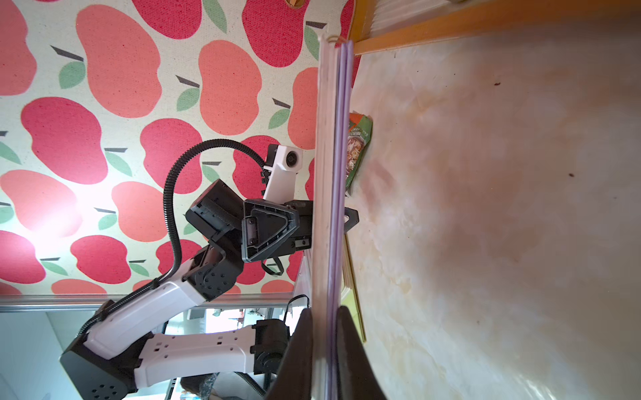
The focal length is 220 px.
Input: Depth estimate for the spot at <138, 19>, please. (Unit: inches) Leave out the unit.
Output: 16.7
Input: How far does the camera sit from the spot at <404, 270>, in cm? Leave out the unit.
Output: 26.4
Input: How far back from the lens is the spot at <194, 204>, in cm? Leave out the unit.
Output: 28.4
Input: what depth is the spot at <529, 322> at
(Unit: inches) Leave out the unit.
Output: 5.7
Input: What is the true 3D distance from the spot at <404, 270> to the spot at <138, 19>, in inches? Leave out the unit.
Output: 24.3
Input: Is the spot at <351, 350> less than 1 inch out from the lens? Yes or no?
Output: No
